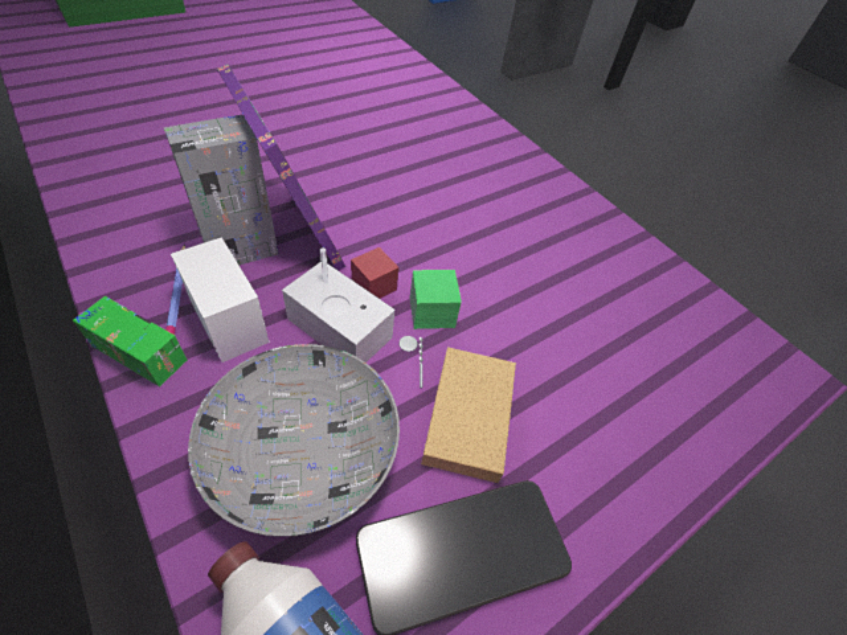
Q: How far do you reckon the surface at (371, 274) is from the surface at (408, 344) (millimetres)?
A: Roughly 82 millimeters.
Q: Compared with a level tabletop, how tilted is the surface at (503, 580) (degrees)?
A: Roughly 0°.
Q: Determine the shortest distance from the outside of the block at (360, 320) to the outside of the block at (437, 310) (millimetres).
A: Roughly 25 millimeters.
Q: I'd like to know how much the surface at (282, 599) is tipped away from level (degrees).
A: Roughly 18°.
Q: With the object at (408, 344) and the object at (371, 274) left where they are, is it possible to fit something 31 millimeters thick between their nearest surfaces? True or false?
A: True.
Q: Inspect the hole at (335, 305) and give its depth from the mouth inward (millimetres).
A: Roughly 4 millimeters.
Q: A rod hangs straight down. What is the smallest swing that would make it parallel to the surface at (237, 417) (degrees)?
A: Roughly 50°.
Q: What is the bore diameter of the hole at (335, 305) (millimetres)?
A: Roughly 27 millimeters.
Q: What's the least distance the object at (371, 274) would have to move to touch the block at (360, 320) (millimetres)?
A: Roughly 18 millimeters.
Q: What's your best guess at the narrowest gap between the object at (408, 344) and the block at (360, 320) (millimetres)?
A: Roughly 8 millimeters.
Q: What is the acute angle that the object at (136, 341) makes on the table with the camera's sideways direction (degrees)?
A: Roughly 28°.
